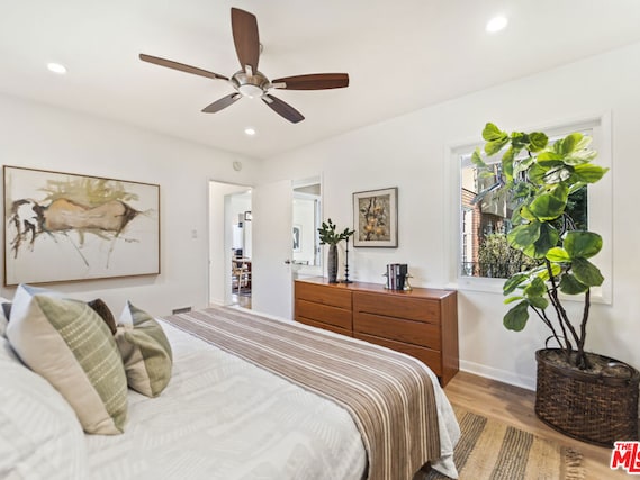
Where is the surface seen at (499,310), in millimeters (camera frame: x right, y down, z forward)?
(1579, 626, 2690)

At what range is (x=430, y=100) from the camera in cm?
291

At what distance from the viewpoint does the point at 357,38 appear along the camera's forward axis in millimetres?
1954

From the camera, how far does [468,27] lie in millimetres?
1911

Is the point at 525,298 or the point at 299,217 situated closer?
the point at 525,298

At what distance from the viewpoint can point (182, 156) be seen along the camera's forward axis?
3717 millimetres

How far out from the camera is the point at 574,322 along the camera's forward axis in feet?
7.87

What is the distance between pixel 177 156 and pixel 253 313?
7.99 ft

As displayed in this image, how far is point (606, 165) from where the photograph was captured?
2255 mm

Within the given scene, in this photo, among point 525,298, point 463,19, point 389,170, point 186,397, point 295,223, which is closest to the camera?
point 186,397

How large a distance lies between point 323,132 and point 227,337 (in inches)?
108

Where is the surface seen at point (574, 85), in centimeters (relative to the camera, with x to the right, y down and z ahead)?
(194, -118, 237)

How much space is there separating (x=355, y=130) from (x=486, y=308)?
2384 mm

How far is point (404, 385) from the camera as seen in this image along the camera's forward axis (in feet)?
4.46

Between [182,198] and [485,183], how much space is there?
3.45m

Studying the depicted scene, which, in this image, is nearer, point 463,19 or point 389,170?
point 463,19

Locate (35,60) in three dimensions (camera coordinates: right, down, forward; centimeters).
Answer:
(-209, -132, 204)

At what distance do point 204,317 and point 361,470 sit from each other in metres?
1.65

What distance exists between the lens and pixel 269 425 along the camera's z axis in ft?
3.26

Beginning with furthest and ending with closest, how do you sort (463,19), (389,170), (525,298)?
(389,170)
(525,298)
(463,19)

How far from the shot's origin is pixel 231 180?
4.32 metres

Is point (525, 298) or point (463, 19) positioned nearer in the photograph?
point (463, 19)

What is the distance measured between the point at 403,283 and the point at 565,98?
6.43 feet
